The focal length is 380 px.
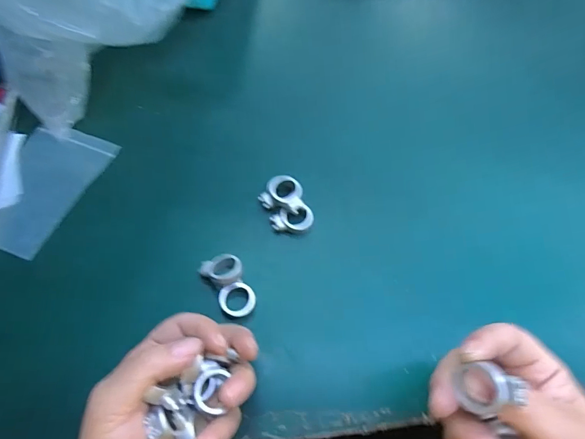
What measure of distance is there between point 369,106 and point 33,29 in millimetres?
364

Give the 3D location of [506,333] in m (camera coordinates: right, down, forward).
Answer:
(0.120, 0.064, 0.213)

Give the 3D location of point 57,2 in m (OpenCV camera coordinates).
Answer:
(-0.166, -0.153, 0.268)

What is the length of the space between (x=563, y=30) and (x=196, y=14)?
1.484 ft

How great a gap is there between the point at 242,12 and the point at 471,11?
30.0cm

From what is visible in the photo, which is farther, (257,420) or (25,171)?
(25,171)

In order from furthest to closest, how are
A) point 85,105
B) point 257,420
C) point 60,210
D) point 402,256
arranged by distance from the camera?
point 402,256
point 85,105
point 60,210
point 257,420

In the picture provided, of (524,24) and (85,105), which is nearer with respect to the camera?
(85,105)

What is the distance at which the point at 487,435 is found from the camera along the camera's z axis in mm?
200

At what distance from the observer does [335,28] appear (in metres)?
0.493

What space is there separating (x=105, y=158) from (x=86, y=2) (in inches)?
5.08

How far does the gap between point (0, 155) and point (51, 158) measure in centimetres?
3.9

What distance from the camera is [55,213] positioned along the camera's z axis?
12.46 inches

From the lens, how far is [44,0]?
26.6 centimetres

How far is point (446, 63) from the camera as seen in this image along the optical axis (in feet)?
1.595

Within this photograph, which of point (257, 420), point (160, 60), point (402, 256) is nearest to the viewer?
point (257, 420)

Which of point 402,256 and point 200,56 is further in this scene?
point 402,256

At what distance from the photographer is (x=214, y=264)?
0.299 metres

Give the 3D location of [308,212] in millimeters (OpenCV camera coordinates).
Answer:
(14, -6, 324)

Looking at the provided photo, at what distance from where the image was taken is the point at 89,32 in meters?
0.282

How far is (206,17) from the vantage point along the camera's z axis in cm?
43.9

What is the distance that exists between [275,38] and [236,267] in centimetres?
31.9

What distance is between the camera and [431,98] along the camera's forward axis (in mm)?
487
